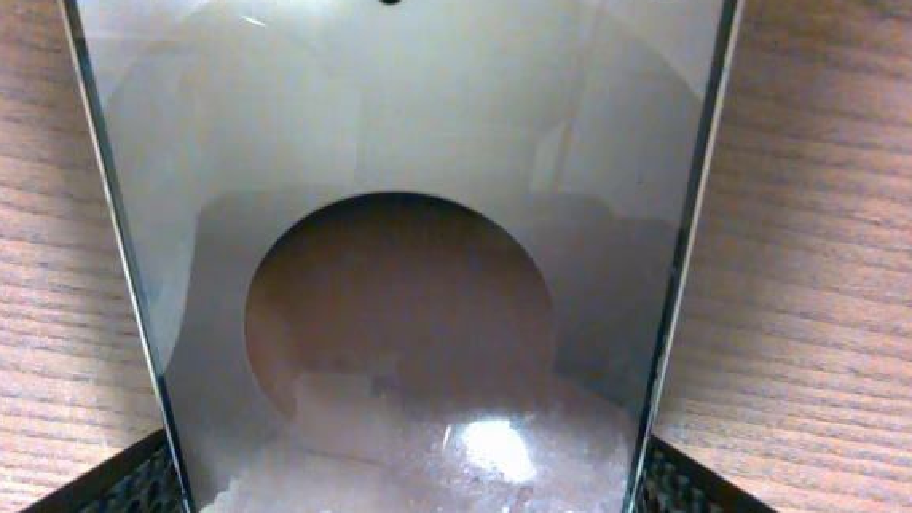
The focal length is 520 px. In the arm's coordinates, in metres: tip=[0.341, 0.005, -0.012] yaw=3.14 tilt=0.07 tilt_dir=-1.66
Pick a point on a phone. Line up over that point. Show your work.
Phone: pixel (405, 180)
Spot straight below the gripper: (404, 461)
Gap right in the picture ≈ 0.001 m
Gap up in the picture ≈ 0.053 m
Picture right, in the arm's axes = (cos(yaw), sin(yaw)) = (cos(3.14), sin(3.14)) = (-1.000, 0.002)
Picture up, in the arm's axes = (-sin(yaw), cos(yaw)) = (-0.002, -1.000)
Move = gap right · picture right + gap up · picture up = 0.001 · (-1.000, 0.002) + 0.053 · (-0.002, -1.000) = (-0.001, -0.053) m
Target = tip + move = (0.341, 0.005) + (-0.001, -0.053) = (0.340, -0.048) m
Length of the move = √((-0.001)² + (-0.053)²) = 0.053 m
Lined up already (within 0.02 m)? 0.053 ≥ 0.02, so no
